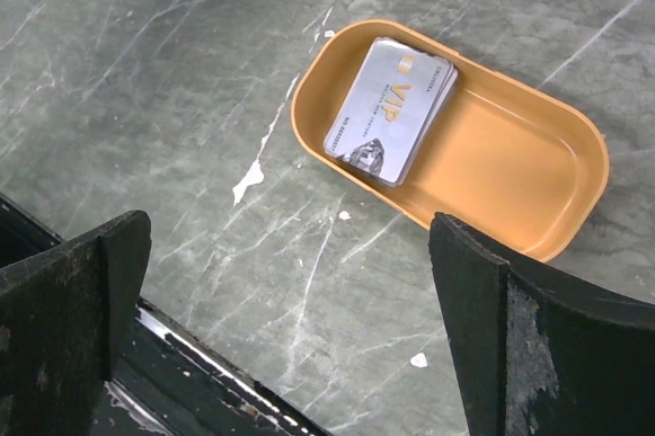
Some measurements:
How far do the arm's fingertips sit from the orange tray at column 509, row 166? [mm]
214
